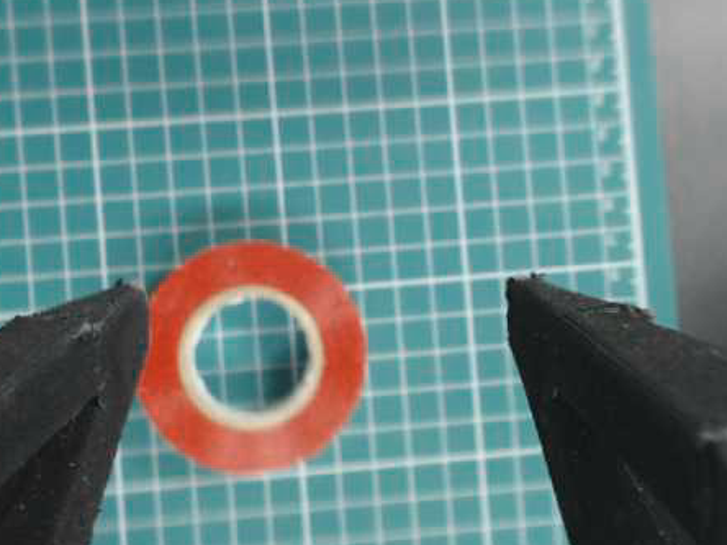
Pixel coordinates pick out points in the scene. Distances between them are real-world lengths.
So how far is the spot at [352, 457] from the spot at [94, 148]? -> 11.0 cm
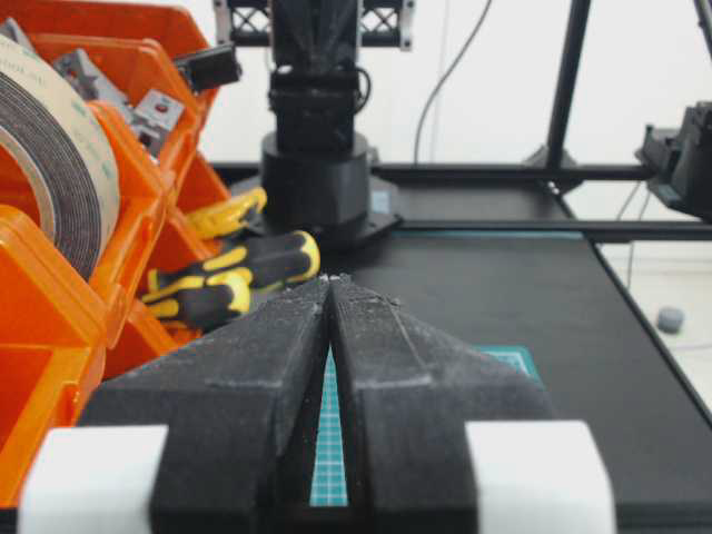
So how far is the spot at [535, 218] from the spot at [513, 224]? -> 5.5 cm
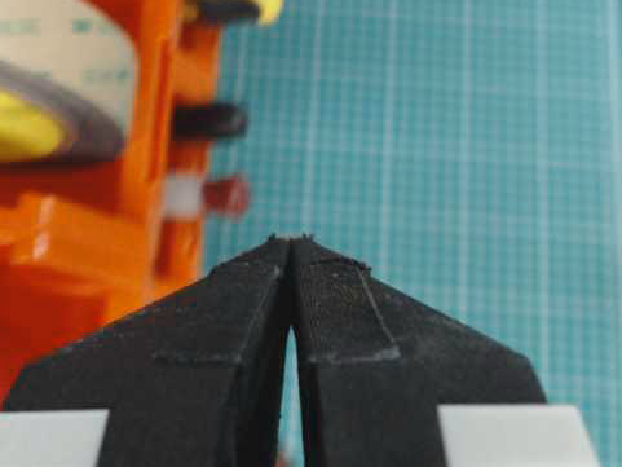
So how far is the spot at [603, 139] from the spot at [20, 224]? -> 41.5 cm
